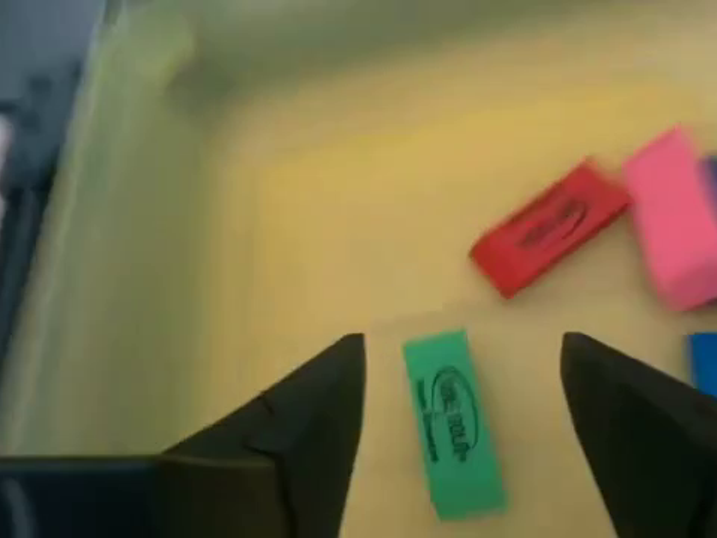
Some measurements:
Which way must the camera pan, left or right, for the pink eraser at (675, 220) to leave the frame without ever passing the middle?

left

Which of the pink eraser at (675, 220) or the red eraser at (551, 229) could be slid right, as the camera sees it, without getting any closer to the other?

the pink eraser

If a printer prints this photo starting from its top edge, which of the pink eraser at (675, 220) or the green eraser at (453, 423) gets printed first?

the pink eraser

